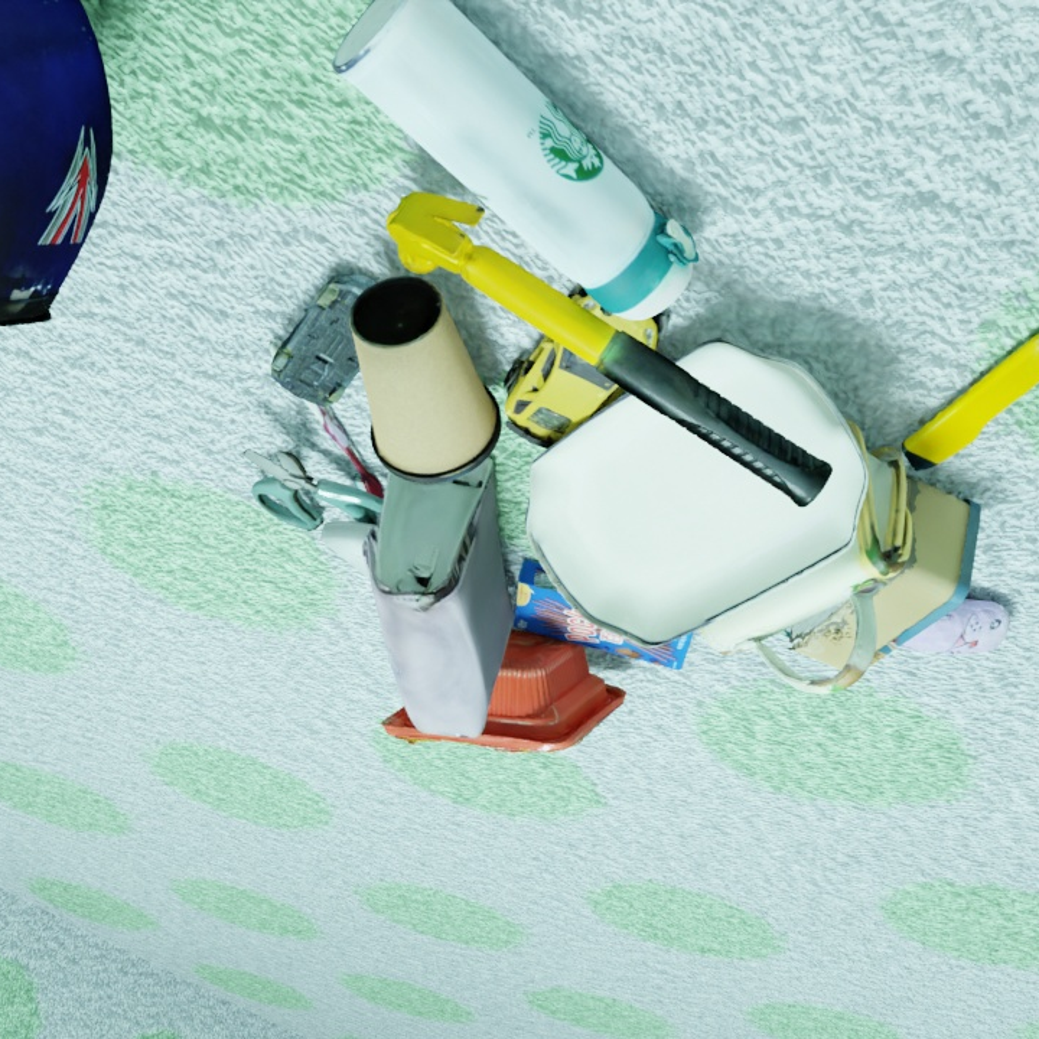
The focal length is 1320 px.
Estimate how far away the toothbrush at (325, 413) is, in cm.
102.4
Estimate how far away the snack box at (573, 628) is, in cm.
115.3
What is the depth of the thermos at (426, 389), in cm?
88.3
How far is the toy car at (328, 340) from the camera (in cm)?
91.7
